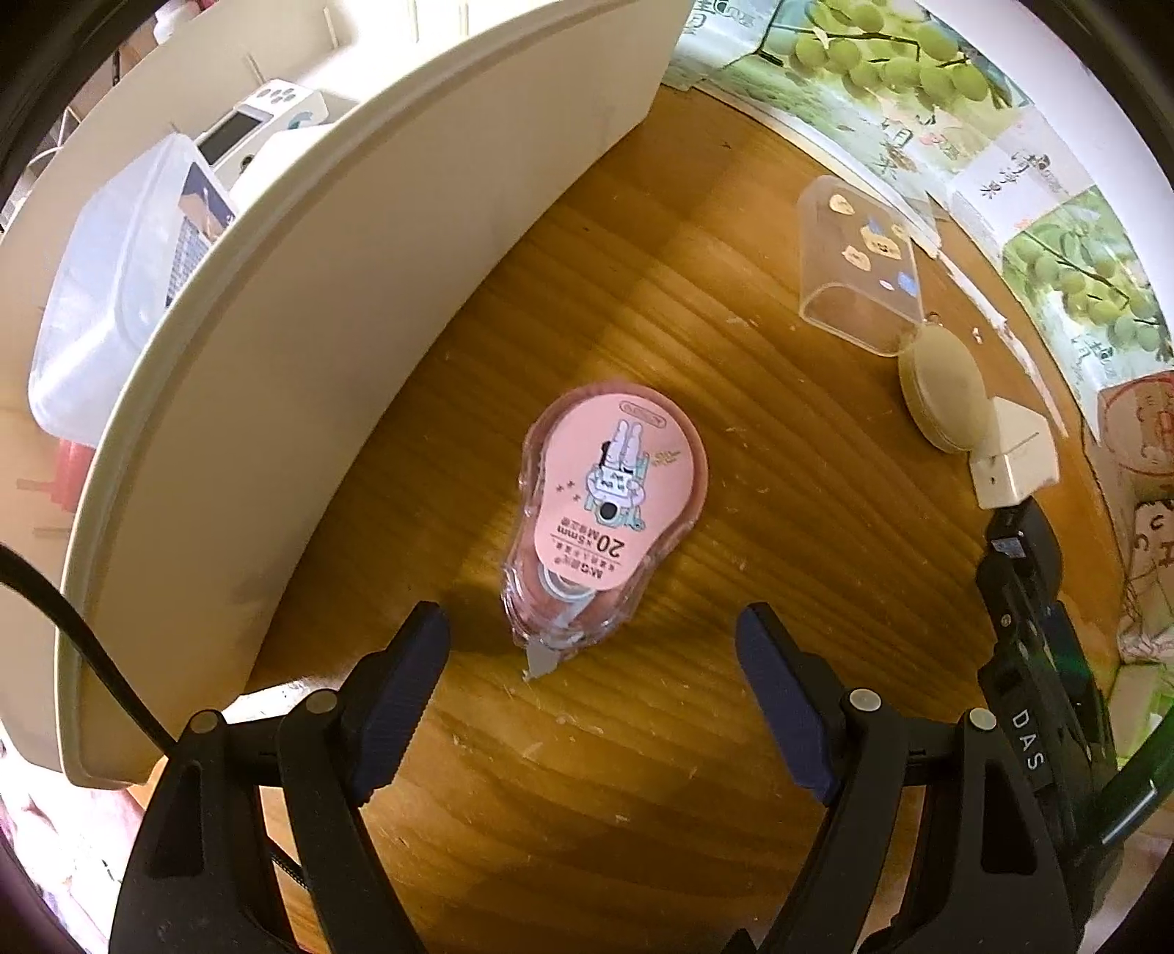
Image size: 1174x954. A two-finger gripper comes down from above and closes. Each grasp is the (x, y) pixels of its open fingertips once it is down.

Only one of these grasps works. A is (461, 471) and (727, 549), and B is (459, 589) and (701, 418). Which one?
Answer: B

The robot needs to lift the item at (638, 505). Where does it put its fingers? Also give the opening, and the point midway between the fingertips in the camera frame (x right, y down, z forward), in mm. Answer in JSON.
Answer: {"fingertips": [[459, 608], [702, 413]], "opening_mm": 88, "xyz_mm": [-1, 4, 122]}

